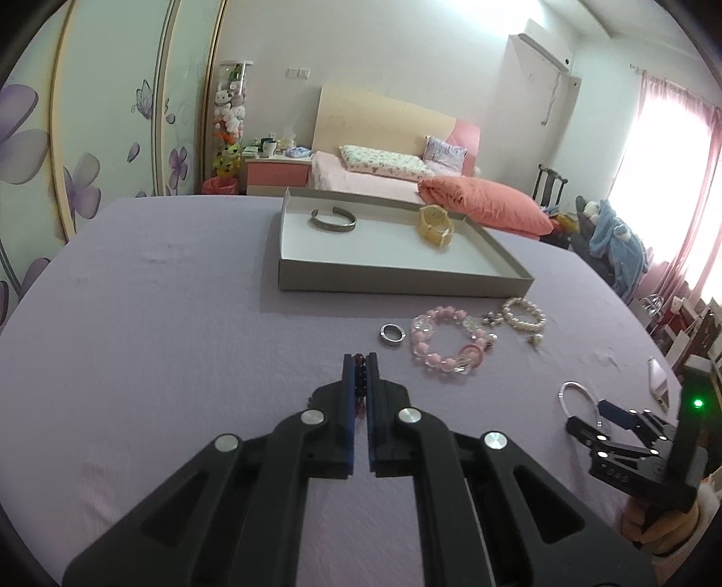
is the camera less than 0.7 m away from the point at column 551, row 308 yes
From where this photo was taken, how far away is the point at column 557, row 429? 0.19 m
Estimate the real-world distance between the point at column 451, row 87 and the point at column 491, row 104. 0.47 m
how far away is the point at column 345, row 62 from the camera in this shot 1.57 m
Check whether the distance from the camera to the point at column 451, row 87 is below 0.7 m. no
